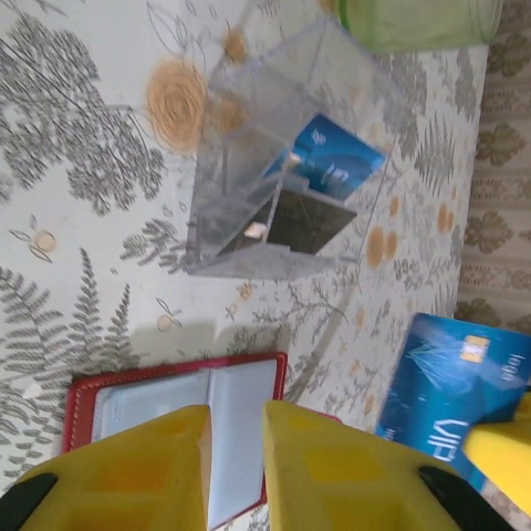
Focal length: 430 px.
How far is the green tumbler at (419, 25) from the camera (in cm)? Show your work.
Actual span ≈ 9.4 cm
Opposite edges: (344, 25), (497, 25)
Span in pixels = 497 − 344 = 153 px
Distance = focal length × actual span ÷ span in pixels = 430 × 9.4 ÷ 153 = 26.4 cm
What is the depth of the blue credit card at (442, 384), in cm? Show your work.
Actual span ≈ 5.2 cm
Opposite edges: (398, 365), (512, 415)
Span in pixels = √((512 − 398)² + (415 − 365)²) = 124 px
Distance = focal length × actual span ÷ span in pixels = 430 × 5.2 ÷ 124 = 18.0 cm
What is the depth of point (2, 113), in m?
0.146
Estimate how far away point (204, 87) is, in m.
0.215
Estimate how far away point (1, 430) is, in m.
0.158
